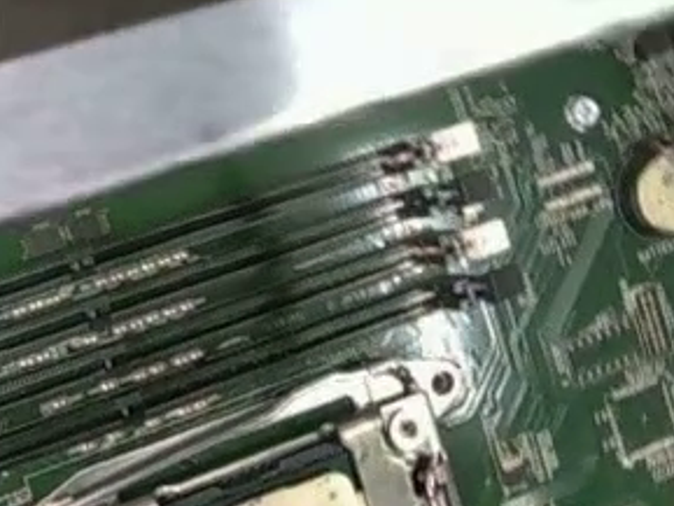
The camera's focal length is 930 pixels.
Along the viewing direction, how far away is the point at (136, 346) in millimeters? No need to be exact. 187mm
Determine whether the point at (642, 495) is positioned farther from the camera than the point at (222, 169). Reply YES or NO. YES
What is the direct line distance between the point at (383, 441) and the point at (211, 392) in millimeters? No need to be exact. 38mm
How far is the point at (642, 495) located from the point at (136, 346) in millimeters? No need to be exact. 125mm
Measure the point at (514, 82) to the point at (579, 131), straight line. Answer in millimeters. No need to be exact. 20mm
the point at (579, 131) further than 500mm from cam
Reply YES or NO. NO
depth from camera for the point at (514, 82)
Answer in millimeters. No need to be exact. 215mm
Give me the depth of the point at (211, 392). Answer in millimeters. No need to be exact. 192mm
